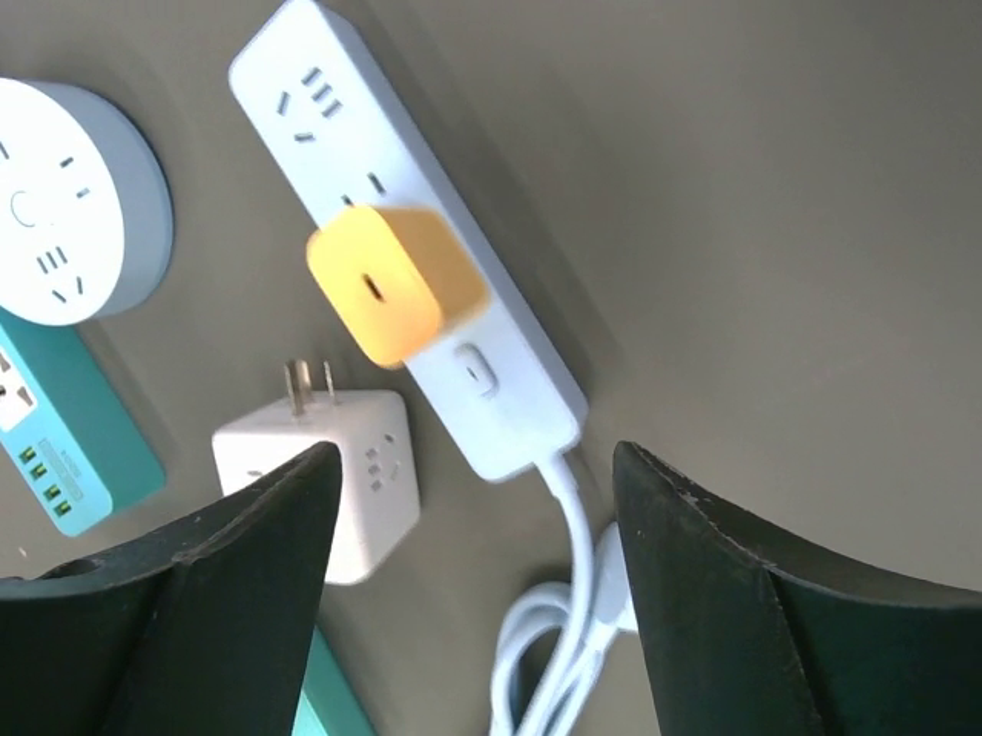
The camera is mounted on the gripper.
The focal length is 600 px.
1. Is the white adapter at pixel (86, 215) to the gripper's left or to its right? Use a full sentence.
To grasp the white adapter at pixel (86, 215), the jaws have to slide left.
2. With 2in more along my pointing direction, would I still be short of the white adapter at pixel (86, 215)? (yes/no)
Yes.
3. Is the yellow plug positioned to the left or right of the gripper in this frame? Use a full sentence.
The yellow plug lies to the gripper's left.
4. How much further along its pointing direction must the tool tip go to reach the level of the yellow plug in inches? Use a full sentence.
Along the tool axis, the yellow plug sits beyond the tool tip by 1.7in.
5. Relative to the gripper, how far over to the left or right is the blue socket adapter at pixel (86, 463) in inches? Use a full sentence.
I need to move sideways to line up with the blue socket adapter at pixel (86, 463), and the move is 7.3in left.
